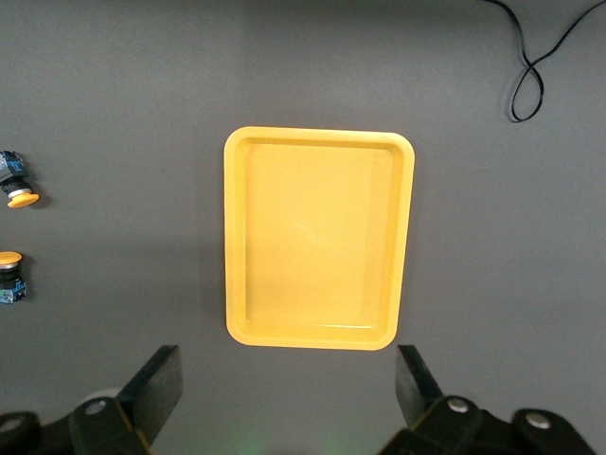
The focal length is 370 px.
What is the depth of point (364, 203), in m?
0.55
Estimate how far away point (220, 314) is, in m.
0.60
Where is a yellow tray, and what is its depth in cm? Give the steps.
Position in the image: (317, 237)
Edges: (309, 348), (320, 130)
Apparent size = √((320 - 309)² + (348 - 130)²) = 218 px
True size ≈ 33.2 cm
Distance = focal length · true size / apparent size = 370 · 33.2 / 218 = 56.3 cm
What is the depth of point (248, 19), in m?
0.49
